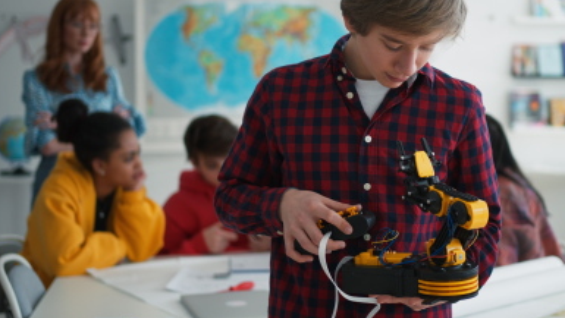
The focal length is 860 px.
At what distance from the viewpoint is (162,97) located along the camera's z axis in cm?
560

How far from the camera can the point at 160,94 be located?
5.60m

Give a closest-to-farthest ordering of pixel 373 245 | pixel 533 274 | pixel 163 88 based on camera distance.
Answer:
pixel 373 245, pixel 533 274, pixel 163 88

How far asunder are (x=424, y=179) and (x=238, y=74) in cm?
463

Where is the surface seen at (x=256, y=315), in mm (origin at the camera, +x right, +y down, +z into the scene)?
(-57, 343, 1895)

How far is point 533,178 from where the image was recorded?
598 centimetres

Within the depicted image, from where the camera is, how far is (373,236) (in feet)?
3.93

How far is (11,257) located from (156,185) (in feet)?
11.5

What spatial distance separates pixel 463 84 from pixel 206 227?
6.39 ft

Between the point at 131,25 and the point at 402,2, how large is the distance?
4745mm

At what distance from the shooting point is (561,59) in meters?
5.84

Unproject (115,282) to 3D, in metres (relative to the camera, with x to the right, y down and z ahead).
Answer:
(-0.45, 0.33, 2.37)

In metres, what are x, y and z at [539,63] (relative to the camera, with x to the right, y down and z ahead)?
(1.76, -0.65, 5.82)

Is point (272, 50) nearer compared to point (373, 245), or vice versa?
point (373, 245)

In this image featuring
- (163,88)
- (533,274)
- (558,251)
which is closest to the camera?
(533,274)

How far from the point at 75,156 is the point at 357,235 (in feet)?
5.98

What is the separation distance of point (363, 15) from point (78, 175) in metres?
1.72

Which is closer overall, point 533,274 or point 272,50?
point 533,274

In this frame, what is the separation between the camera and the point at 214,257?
2.71 metres

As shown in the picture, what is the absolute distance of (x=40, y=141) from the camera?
3652 millimetres

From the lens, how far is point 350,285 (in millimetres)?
1126

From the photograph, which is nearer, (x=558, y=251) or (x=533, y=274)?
(x=533, y=274)

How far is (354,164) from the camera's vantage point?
1207 mm
